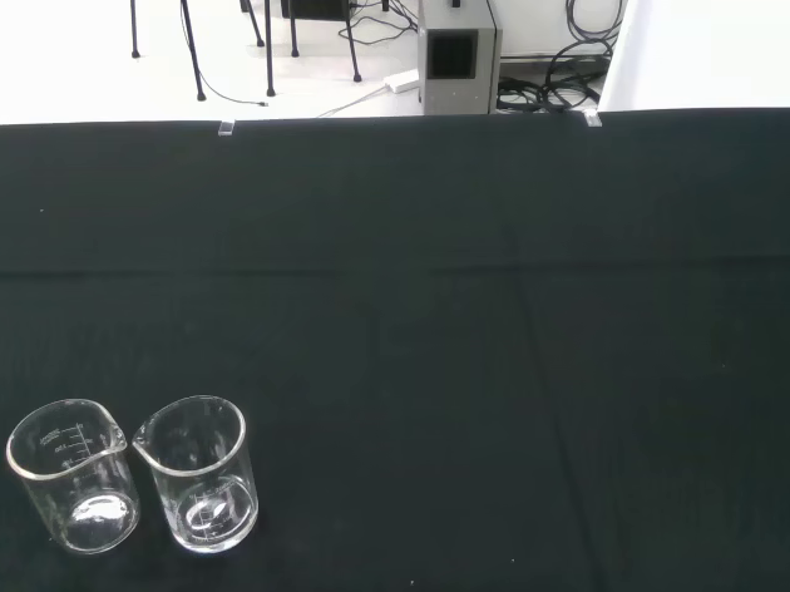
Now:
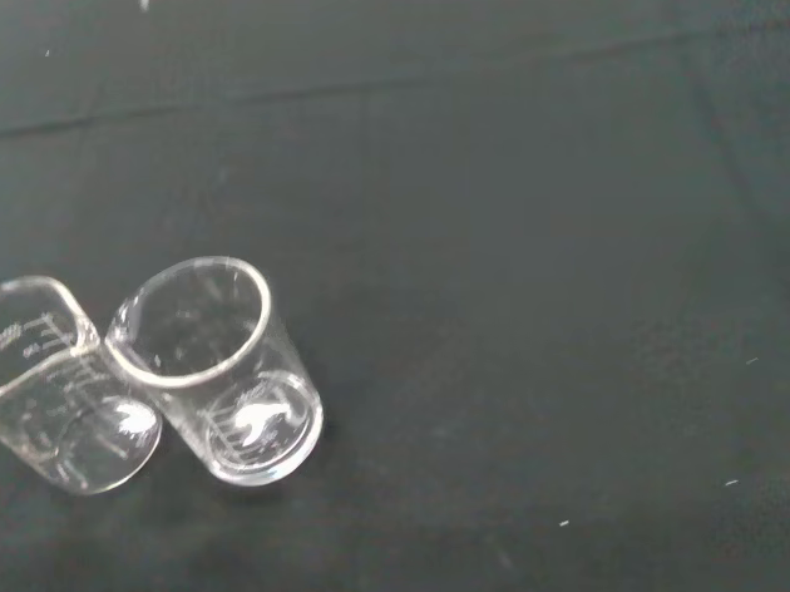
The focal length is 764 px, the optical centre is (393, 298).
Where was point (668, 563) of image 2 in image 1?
out of view
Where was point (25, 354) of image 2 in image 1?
[56, 450]
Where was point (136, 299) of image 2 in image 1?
[152, 420]
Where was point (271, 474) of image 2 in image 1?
[219, 546]
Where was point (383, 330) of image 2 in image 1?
[303, 452]
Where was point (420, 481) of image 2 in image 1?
[323, 554]
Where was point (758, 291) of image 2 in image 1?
[544, 444]
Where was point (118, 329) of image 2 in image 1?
[139, 438]
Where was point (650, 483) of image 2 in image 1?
[467, 561]
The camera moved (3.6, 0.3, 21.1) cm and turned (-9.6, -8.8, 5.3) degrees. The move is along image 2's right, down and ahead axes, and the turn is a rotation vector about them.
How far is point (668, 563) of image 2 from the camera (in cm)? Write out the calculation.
In image 1: out of view, so can't triangulate
Depth by eye: about 31.7 cm
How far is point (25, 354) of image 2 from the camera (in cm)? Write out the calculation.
In image 1: (56, 450)
Lens distortion: small
With the camera's turn undone = (56, 450) rotated by (9.6, 8.8, -5.3) degrees = (202, 339)
Shift in x = 202 - 25 = 177 px
Pixels from centre = 202 - 393 = -191 px
Depth = (focal length * move right - pixels from centre * move ahead) / shift = (764 * 3.6 - (-191) * 21.1) / 177 = (2750.4 - (-4030.1)) / 177 = 6780.5 / 177 = 38.3 cm
